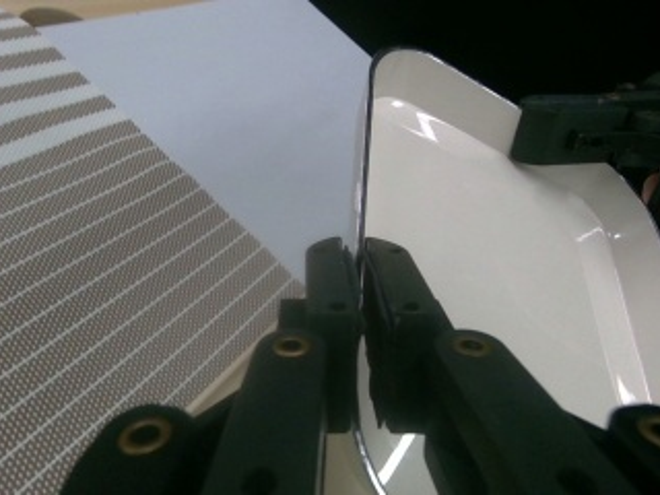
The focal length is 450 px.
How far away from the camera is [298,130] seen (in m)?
0.338

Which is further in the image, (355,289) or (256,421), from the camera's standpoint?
(355,289)

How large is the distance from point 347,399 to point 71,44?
0.308 m

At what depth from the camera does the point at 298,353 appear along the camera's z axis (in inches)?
2.71

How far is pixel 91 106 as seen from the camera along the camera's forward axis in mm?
259

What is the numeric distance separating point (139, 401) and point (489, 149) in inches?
7.40

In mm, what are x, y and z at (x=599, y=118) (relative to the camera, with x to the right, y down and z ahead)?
(106, -51, 180)

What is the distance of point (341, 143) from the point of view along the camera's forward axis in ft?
1.162

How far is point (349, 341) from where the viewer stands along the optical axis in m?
0.078

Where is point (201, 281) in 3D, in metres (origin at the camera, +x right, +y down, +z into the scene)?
(-0.067, 0.018, 0.230)

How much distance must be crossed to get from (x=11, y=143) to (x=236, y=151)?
0.412 ft

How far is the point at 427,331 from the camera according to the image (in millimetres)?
74

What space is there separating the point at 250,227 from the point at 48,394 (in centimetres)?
13.4

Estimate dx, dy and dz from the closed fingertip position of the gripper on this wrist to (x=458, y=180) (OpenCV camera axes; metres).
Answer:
(0.049, -0.035, 0.075)

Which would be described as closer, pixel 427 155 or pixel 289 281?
pixel 427 155

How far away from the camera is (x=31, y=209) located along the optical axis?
0.685 feet

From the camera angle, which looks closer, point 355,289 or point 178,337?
point 355,289

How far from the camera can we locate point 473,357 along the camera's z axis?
0.065 metres

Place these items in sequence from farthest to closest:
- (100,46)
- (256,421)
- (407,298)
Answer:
(100,46), (407,298), (256,421)

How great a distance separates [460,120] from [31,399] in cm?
20.9

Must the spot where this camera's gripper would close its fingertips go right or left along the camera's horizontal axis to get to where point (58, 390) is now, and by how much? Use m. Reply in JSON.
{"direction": "left", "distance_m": 0.113}

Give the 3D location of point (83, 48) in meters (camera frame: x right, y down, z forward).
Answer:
(-0.161, -0.130, 0.283)

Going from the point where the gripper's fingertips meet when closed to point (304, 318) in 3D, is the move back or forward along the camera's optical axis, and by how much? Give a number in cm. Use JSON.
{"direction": "back", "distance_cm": 3.1}

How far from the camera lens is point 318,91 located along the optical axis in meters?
0.381

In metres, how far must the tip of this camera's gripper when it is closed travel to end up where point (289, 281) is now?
0.146

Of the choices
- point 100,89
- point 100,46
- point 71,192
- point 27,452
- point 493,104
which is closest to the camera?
point 27,452

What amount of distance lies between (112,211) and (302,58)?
24.2 centimetres
